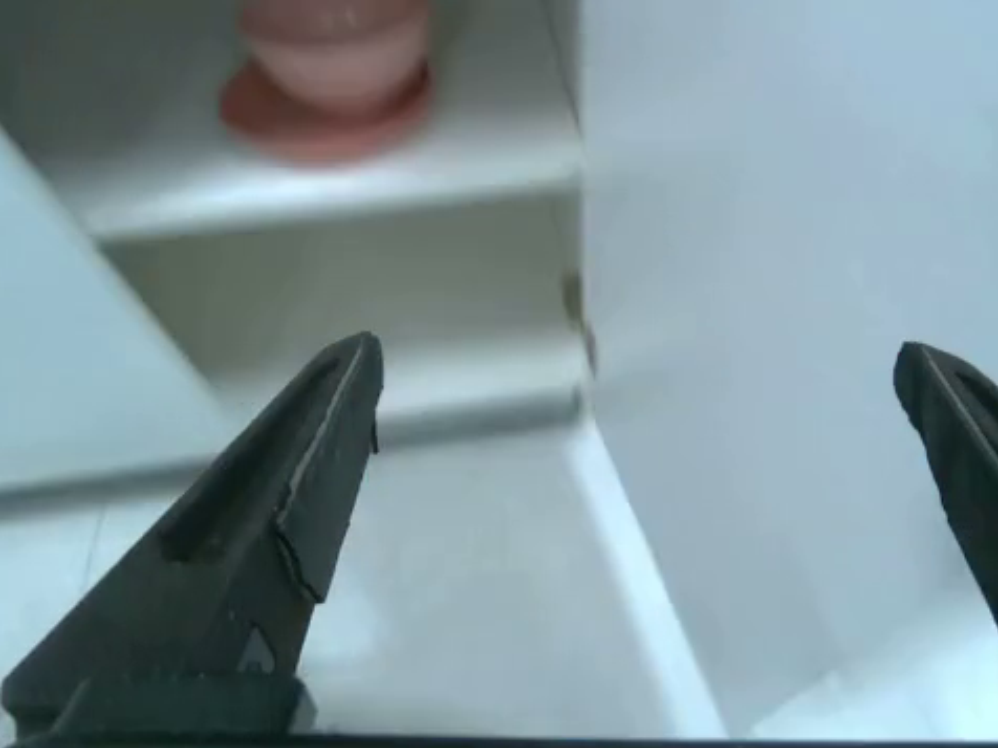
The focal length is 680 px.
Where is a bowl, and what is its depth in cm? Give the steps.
Pixel: (340, 49)
Edge pixels: (256, 57), (424, 57)
Span in pixels = 424 − 256 = 168 px
Real span ≈ 12.3 cm
Distance = focal length × real span / span in pixels = 680 × 12.3 / 168 = 49.8 cm
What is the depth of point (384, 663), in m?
0.698
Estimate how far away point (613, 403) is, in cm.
66.1
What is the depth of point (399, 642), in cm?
71.0
